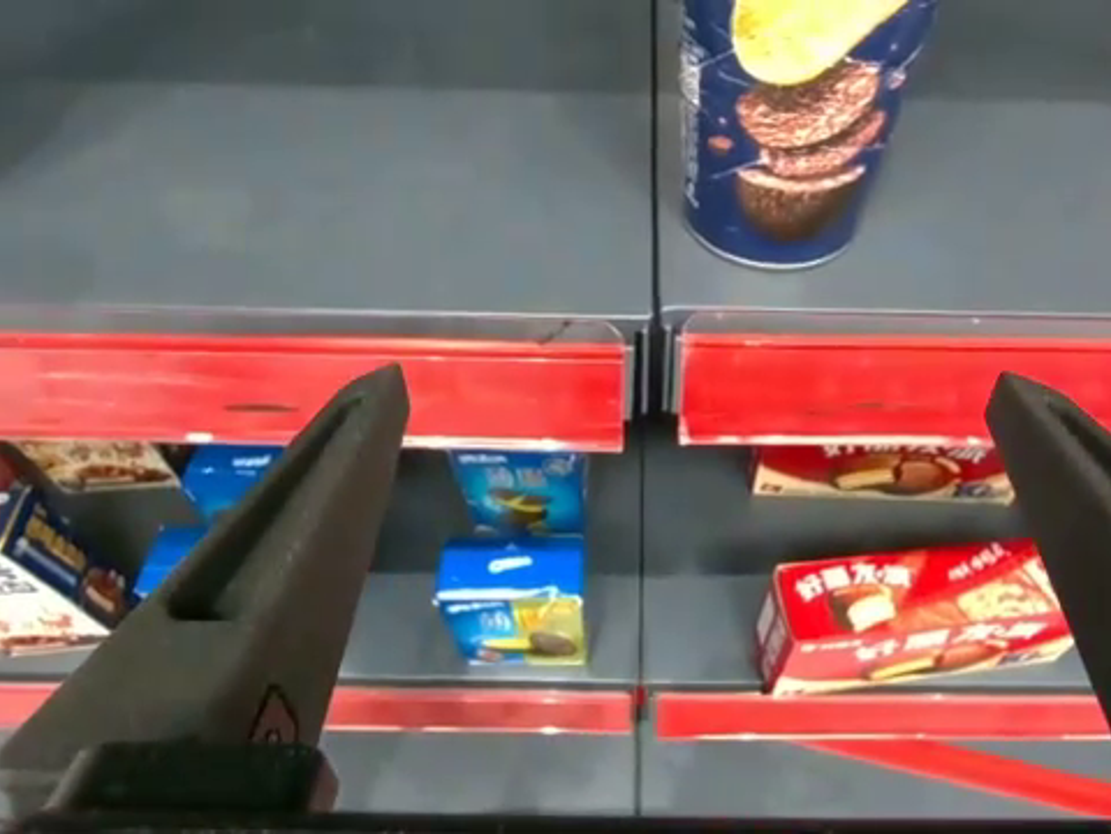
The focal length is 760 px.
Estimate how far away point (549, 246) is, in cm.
28.8
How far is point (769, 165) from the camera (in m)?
0.260
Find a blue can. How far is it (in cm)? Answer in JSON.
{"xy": [795, 66], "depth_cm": 23.4}
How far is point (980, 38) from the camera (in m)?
0.378
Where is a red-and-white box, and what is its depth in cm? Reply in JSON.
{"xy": [876, 617], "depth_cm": 51.0}
